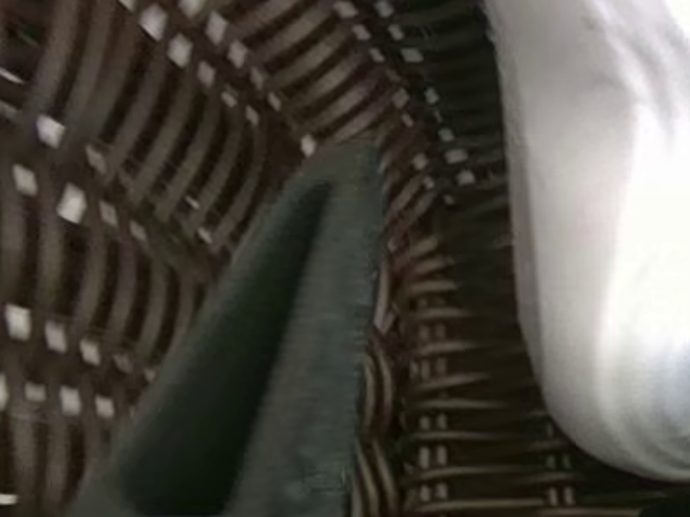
The actual distance between the spot at pixel (51, 244) and the spot at pixel (490, 149) is close to 0.094 m.
From the lens, the spot at pixel (142, 170) is about 0.154 m away.
The spot at pixel (441, 168) appears at a camera distance of 0.209 m.
The distance of the spot at pixel (142, 170) from the spot at pixel (68, 0) is about 0.024 m.
The nearer to the camera, of the spot at pixel (490, 149) and the spot at pixel (68, 0), is the spot at pixel (68, 0).
The distance separating the spot at pixel (441, 168) and the spot at pixel (83, 26) is roughly 0.083 m.
Ranking the spot at pixel (83, 26) and the spot at pixel (417, 0) by depth, the farther comes out as the spot at pixel (417, 0).
The spot at pixel (51, 244) has a depth from the camera of 0.138 m.
